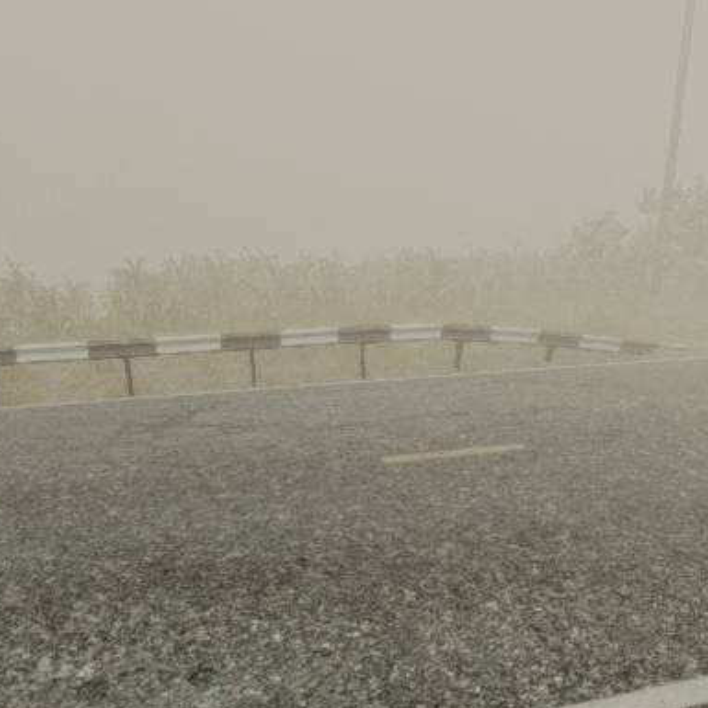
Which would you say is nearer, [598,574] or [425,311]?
[598,574]

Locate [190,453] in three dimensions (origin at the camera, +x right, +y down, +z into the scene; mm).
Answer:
(-1923, 1201, 7012)

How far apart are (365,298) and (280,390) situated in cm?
897

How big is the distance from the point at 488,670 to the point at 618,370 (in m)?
8.09

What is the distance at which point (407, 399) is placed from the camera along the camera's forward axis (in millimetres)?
8931

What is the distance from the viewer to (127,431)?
309 inches

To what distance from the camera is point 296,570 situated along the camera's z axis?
15.3ft

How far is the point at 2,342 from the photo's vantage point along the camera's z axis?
13148mm

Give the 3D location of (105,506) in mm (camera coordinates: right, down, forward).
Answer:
(-2406, 1507, 5759)

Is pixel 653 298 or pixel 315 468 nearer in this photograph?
pixel 315 468

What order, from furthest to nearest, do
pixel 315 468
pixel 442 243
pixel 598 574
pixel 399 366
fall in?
pixel 442 243 > pixel 399 366 > pixel 315 468 > pixel 598 574

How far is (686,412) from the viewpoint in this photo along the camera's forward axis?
7.97 meters

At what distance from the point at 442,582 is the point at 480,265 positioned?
1371cm

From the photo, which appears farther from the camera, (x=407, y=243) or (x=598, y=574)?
(x=407, y=243)

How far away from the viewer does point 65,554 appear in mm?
4975

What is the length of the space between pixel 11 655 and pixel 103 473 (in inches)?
109

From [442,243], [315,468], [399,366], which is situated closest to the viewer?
[315,468]

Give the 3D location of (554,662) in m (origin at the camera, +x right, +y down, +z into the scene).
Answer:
(1.33, 2.05, 3.66)

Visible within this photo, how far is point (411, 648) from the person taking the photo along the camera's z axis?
150 inches

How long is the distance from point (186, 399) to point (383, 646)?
6.28 meters

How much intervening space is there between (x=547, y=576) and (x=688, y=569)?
1.20 metres

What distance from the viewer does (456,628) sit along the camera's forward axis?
3.99m
